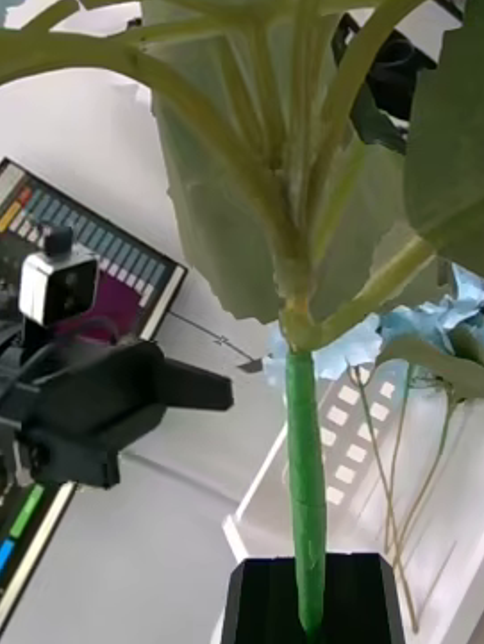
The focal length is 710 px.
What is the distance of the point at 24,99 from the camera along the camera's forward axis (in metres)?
2.03

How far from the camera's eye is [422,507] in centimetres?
66.1

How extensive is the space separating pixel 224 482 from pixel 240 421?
0.22 meters

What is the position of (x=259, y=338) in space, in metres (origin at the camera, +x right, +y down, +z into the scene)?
(0.058, 0.045, 2.210)

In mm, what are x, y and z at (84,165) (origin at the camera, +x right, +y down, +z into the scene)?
(-466, -469, 2085)

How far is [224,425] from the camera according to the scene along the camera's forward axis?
7.439 feet

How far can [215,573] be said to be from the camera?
2.46m

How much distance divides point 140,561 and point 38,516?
0.52 meters

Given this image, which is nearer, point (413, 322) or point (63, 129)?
point (413, 322)

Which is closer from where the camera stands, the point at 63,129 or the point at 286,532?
the point at 286,532

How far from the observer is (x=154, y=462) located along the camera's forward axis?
7.502ft

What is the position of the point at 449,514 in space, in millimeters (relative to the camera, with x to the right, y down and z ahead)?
(181, 167, 623)

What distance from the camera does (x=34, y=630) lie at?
232.3cm

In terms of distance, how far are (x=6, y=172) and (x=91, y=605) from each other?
1.37 meters

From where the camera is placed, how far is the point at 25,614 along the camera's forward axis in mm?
2306

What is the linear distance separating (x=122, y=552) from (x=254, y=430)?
22.26 inches

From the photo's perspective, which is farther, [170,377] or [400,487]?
[400,487]

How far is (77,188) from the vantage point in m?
2.08

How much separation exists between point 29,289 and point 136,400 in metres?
0.10

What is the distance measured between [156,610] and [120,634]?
12.6 cm

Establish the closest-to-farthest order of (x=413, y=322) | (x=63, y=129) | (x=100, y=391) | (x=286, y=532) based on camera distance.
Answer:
(x=100, y=391)
(x=413, y=322)
(x=286, y=532)
(x=63, y=129)

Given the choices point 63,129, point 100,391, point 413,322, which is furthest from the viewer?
point 63,129

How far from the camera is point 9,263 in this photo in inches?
76.28
